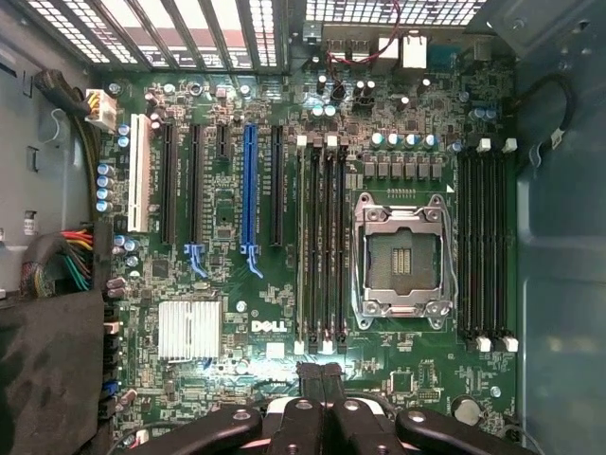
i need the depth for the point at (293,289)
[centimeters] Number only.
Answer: 29
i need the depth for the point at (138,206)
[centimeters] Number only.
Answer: 27
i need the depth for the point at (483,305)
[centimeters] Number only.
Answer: 29
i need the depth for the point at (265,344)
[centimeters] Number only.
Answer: 28
